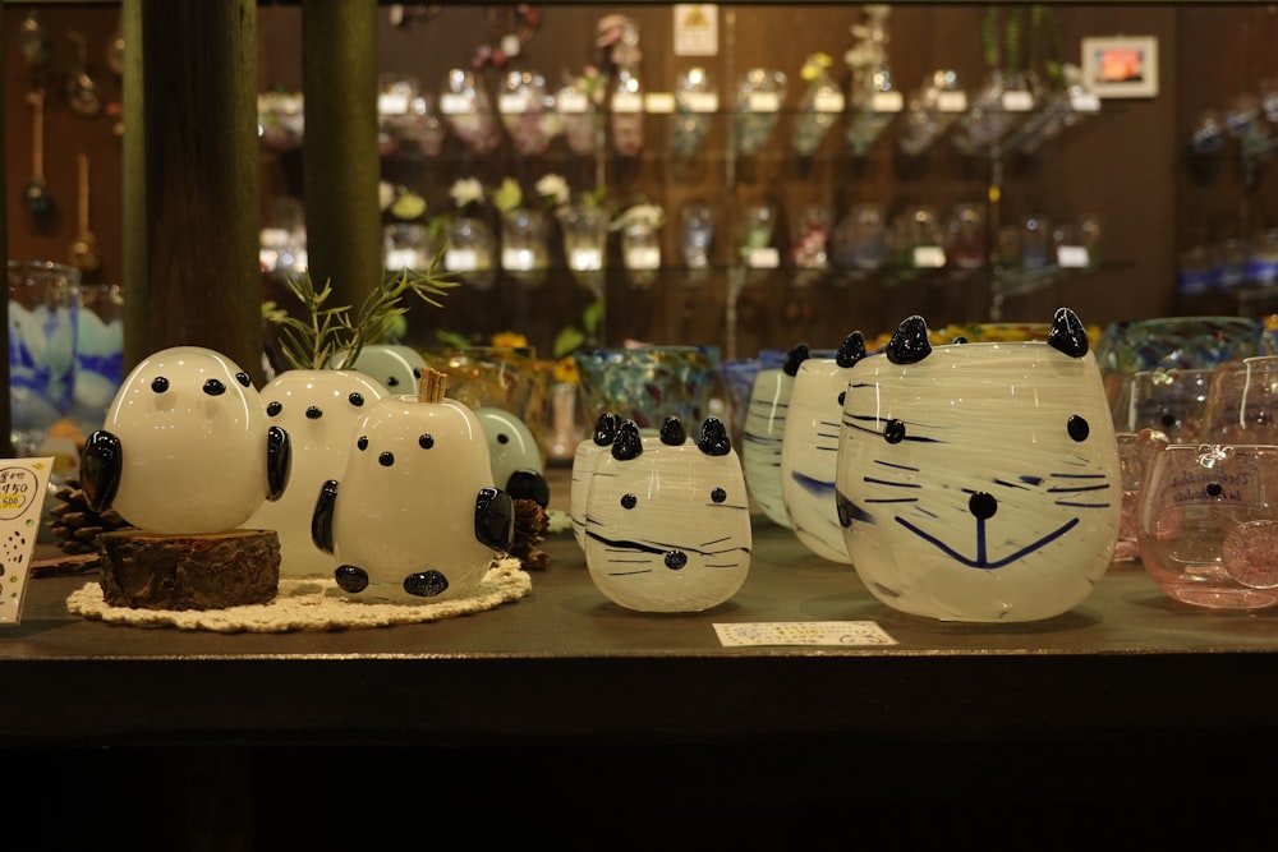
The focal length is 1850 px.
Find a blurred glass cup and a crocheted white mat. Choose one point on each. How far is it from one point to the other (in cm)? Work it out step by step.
Blurred glass cup: at (40, 348), depth ≈ 88.4 cm
Crocheted white mat: at (308, 607), depth ≈ 63.8 cm
Difference across the image ≈ 19.9 cm
Depth difference = 88.4 - 63.8 = 24.6 cm
Straight-line distance = sqrt(difference across the image^2 + depth difference^2) = sqrt(19.9^2 + 24.6^2) = 31.6 cm
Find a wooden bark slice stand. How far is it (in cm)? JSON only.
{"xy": [189, 569], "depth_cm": 64.0}
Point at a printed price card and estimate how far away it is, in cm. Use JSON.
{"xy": [804, 634], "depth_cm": 59.5}
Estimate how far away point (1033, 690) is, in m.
0.569
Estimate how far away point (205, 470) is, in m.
0.637
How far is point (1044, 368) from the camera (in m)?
0.604
